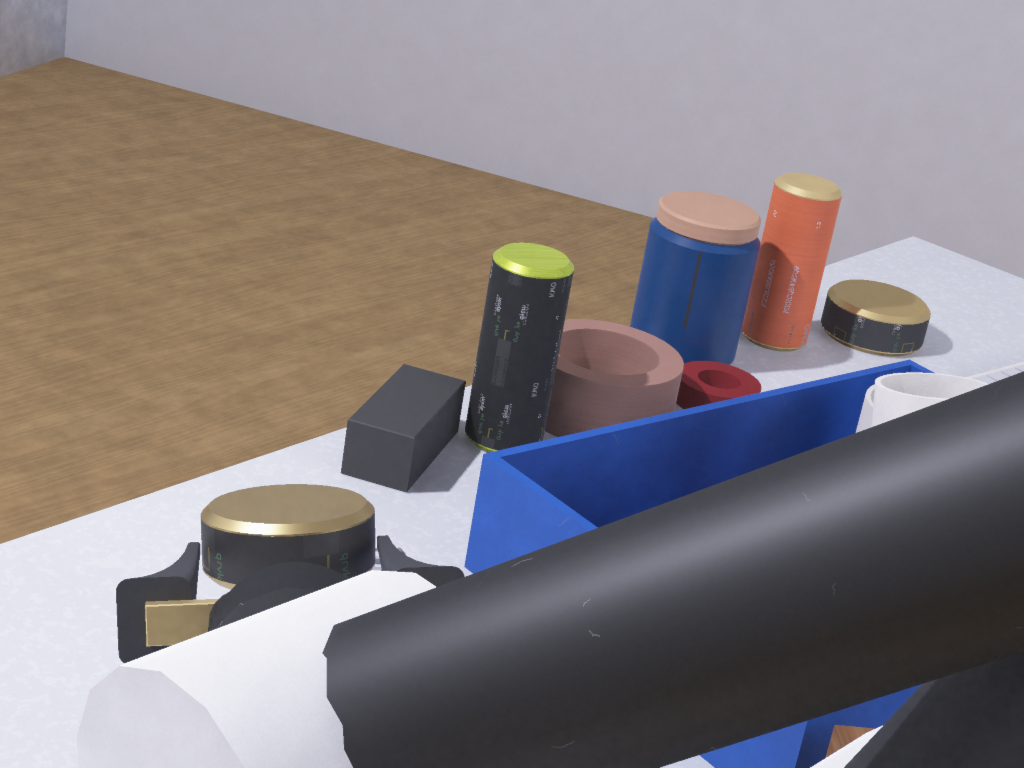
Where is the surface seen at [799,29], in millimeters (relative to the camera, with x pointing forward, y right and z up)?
(4243, 664, 818)

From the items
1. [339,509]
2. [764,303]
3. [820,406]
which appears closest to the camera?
[339,509]

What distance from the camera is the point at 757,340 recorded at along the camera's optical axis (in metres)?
1.456

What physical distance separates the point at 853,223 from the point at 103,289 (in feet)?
5.855

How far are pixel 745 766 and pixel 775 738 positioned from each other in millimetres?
29

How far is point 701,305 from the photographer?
136.1 centimetres

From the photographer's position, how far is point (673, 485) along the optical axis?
3.807 feet

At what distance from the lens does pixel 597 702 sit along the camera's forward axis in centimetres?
56.0

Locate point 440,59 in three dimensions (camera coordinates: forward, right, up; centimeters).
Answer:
(459.3, -17.9, 81.1)

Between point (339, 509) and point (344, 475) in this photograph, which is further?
point (344, 475)

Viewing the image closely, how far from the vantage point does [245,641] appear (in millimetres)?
603

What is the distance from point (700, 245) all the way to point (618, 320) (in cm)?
254.0

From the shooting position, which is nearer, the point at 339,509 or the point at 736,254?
the point at 339,509

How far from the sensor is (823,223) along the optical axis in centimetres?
141.2

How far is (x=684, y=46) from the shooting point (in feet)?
14.290

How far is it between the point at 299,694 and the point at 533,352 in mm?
613

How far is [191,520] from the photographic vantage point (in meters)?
1.077
